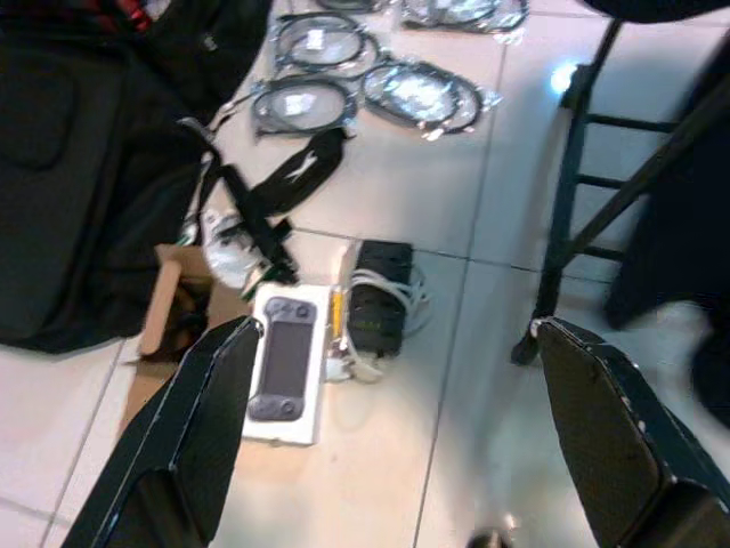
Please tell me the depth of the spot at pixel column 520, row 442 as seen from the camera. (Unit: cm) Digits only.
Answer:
69.4
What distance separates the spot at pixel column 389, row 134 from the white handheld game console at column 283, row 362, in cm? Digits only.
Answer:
47.1
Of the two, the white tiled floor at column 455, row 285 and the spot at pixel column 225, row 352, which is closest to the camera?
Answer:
spot at pixel column 225, row 352
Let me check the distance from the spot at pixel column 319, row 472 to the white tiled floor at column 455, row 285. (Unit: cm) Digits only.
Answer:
36.7
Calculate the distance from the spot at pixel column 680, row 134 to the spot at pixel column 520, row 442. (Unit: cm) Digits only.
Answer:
50.1
